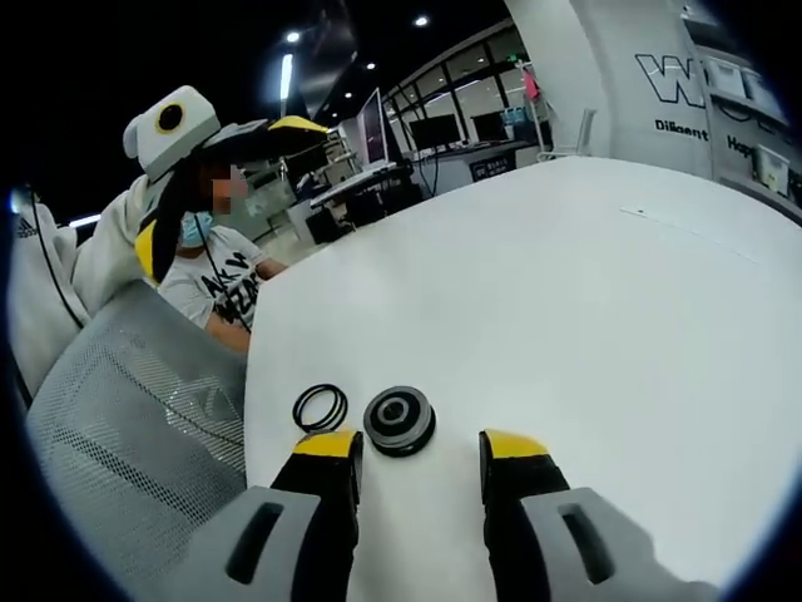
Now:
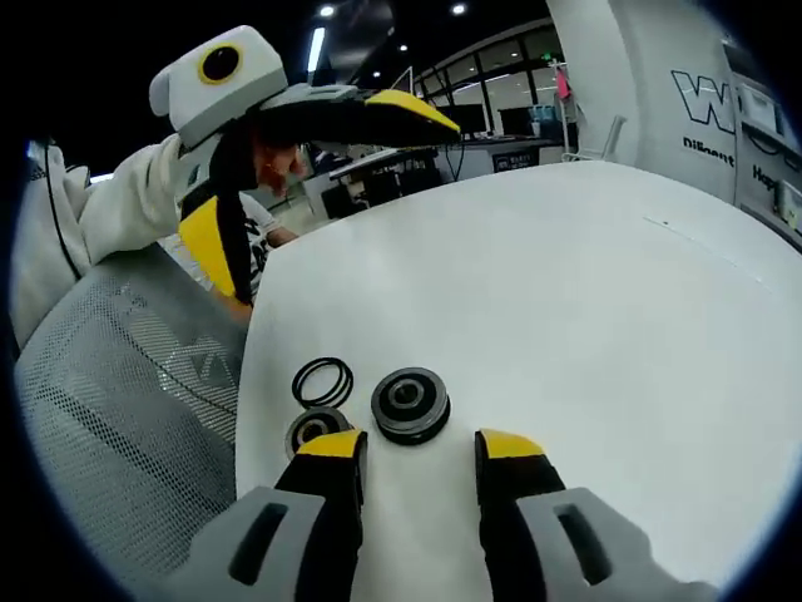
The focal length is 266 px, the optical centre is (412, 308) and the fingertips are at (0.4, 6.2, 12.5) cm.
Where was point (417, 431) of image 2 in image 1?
[406, 444]
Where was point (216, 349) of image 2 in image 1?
[217, 385]
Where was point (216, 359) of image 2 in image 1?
[219, 394]
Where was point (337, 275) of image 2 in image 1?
[326, 299]
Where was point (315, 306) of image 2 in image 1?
[307, 332]
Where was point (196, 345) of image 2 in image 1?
[197, 382]
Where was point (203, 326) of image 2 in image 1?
[201, 363]
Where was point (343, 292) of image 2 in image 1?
[333, 318]
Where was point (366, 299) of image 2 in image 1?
[354, 323]
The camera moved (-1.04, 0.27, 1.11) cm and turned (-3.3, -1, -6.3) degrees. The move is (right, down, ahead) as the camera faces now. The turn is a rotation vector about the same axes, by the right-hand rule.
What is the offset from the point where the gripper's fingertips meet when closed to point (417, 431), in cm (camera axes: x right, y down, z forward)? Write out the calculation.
Same point in image 1: (406, 444)
Lens distortion: too large to triangulate
Estimated depth ≈ 12.0 cm
Right of the camera ≈ 0.2 cm
Down from the camera ≈ 6.0 cm
Offset = (right, down, depth) - fingertips = (0.2, 6.0, 12.0) - (0.4, 6.2, 12.5) = (-0.2, -0.2, -0.5) cm
Between the fingers? yes
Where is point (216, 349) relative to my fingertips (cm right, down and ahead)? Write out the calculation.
Same point in image 1: (217, 385)
Lens distortion: too large to triangulate
Estimated depth ≈ 23.6 cm
Right of the camera ≈ -22.0 cm
Down from the camera ≈ 4.5 cm
Offset = (right, down, depth) - fingertips = (-22.0, 4.5, 23.6) - (0.4, 6.2, 12.5) = (-22.4, -1.7, 11.1) cm
Between the fingers? no
